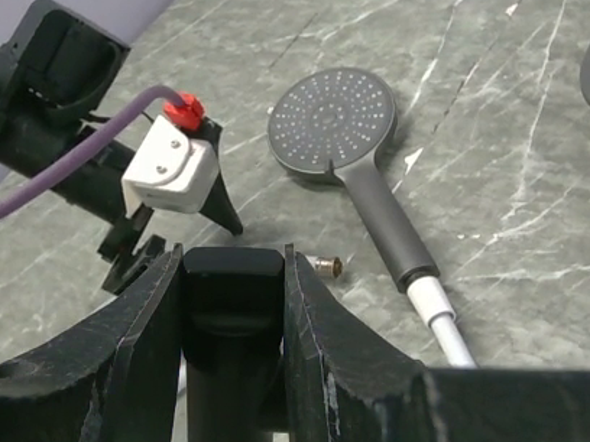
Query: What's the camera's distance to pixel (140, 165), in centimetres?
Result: 34.9 cm
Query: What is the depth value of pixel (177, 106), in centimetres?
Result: 33.9 cm
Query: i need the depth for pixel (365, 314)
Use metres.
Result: 0.424 m
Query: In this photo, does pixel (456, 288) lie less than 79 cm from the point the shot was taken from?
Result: Yes
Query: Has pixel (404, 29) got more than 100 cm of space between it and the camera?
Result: No
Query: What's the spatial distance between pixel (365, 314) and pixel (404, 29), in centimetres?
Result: 32.5 cm
